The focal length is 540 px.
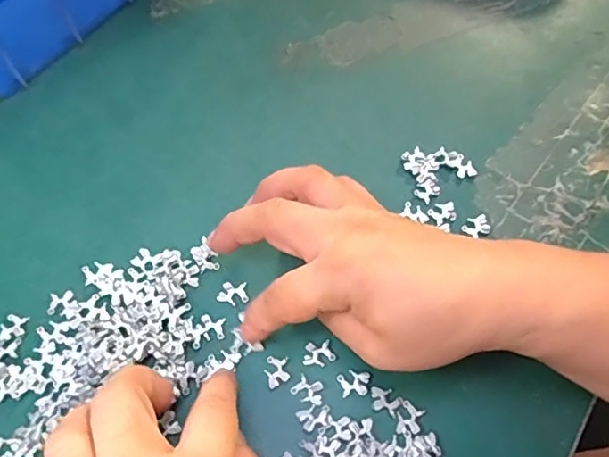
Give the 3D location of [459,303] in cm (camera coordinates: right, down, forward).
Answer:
(6.3, 3.0, 21.9)

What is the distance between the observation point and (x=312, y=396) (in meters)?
0.265

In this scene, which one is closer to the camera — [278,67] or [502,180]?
[502,180]

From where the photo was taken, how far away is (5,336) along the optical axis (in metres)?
0.275

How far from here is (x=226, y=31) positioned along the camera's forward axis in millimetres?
370

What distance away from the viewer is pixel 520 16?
14.76 inches

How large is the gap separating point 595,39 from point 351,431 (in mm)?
309

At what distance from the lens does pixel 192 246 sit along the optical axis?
0.299m

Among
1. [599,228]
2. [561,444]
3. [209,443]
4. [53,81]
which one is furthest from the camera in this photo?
[53,81]

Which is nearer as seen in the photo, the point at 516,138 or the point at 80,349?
the point at 80,349

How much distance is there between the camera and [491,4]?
381 mm

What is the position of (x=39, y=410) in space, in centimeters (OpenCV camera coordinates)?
(-12.8, 8.8, 26.1)

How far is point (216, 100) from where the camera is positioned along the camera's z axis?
34.7 centimetres

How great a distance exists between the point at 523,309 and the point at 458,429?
0.076 m

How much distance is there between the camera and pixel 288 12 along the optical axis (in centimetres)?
37.4

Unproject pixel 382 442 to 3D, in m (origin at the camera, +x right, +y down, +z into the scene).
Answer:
(0.037, 0.102, 0.257)

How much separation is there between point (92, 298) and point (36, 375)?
0.045 m

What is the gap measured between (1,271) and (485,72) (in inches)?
12.58

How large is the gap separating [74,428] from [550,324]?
0.193 metres

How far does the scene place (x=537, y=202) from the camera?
31.6 cm

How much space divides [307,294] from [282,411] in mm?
71

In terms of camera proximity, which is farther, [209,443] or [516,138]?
[516,138]

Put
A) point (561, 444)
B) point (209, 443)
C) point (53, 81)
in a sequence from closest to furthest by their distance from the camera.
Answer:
point (209, 443) < point (561, 444) < point (53, 81)
